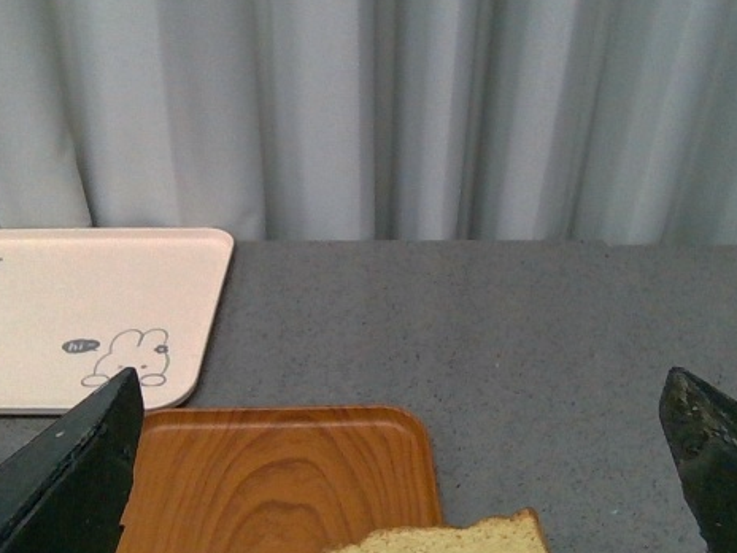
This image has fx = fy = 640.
Query: Compute the distance along the gripper's forward axis from the finger tips to the orange tray near (x=245, y=491). (Unit: millimetres) A rough figure will do. Just the number.
Result: 203
Query: Which way should I jog the tool to line it up with the orange tray near (x=245, y=491), left or right?
Result: left
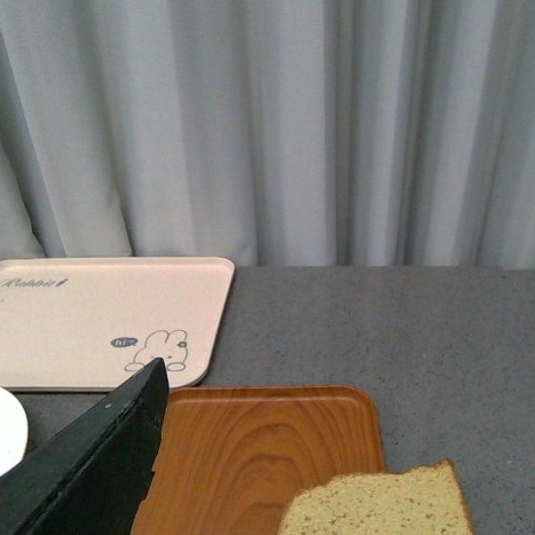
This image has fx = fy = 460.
Query: Compute the distance along the gripper's forward axis from the finger tips to the orange tray near (x=242, y=447). (Unit: millimetres) A rough figure will do. Just the number.
Result: 203
Query: Which way should I jog the tool to line it up with the orange tray near (x=242, y=447), left or right?
Result: left
